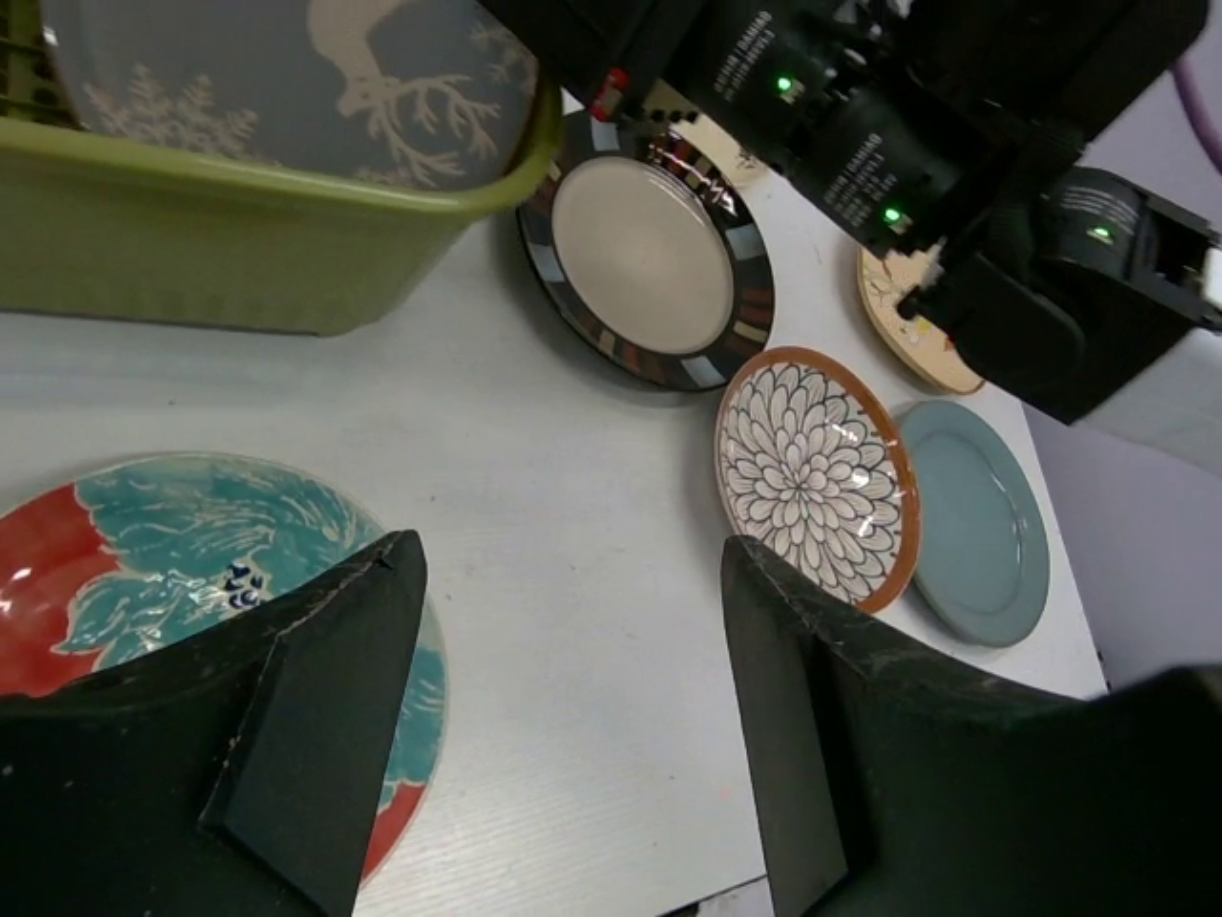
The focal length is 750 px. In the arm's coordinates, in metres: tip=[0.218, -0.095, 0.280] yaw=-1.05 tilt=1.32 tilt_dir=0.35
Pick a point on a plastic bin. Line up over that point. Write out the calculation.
Plastic bin: at (117, 228)
Where the gripper would land: (291, 676)
Offset right in the image ~ -0.106 m
Offset up in the image ~ 0.145 m
Image right, in the arm's axes = (cos(yaw), sin(yaw)) = (cos(-1.05), sin(-1.05)) = (0.498, -0.867)
Image up, in the arm's axes = (-sin(yaw), cos(yaw)) = (0.867, 0.498)
Move = offset right * image right + offset up * image up = -0.106 * (0.498, -0.867) + 0.145 * (0.867, 0.498) = (0.073, 0.164) m
Target = tip + move = (0.218, -0.095) + (0.073, 0.164) = (0.291, 0.069) m
Distance to move = sqrt(0.073**2 + 0.164**2) = 0.180 m
Lined up already (within 0.02 m)? 0.180 >= 0.02, so no
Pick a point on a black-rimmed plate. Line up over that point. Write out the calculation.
Black-rimmed plate: at (646, 256)
Where the gripper would land: (291, 676)
Offset right in the image ~ 0.197 m
Offset up in the image ~ 0.308 m
Image right, in the arm's axes = (cos(yaw), sin(yaw)) = (cos(-1.05), sin(-1.05)) = (0.498, -0.867)
Image up, in the arm's axes = (-sin(yaw), cos(yaw)) = (0.867, 0.498)
Move = offset right * image right + offset up * image up = 0.197 * (0.498, -0.867) + 0.308 * (0.867, 0.498) = (0.365, -0.017) m
Target = tip + move = (0.218, -0.095) + (0.365, -0.017) = (0.583, -0.112) m
Distance to move = sqrt(0.365**2 + (-0.017)**2) = 0.365 m
Lined up already (within 0.02 m)? 0.365 >= 0.02, so no
